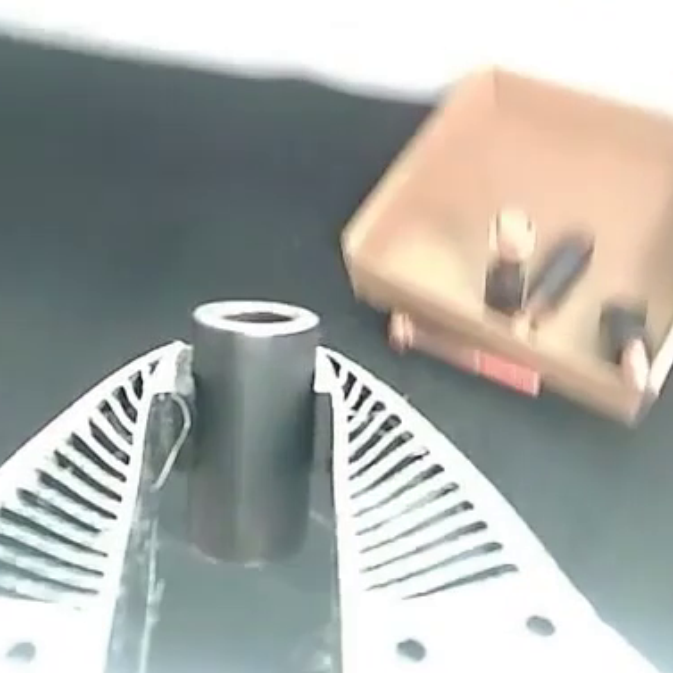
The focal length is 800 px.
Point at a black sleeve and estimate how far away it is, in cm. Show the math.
Pixel: (252, 438)
Opposite edges: (194, 430), (312, 433)
Size in the image = √((312 - 194)² + (433 - 430)²) = 118 px
Actual size ≈ 1.9 cm
Distance = focal length · actual size / size in the image = 800 · 1.9 / 118 = 12.9 cm
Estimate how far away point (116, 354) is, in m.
0.461
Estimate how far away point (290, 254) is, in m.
0.482
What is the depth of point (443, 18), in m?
0.516
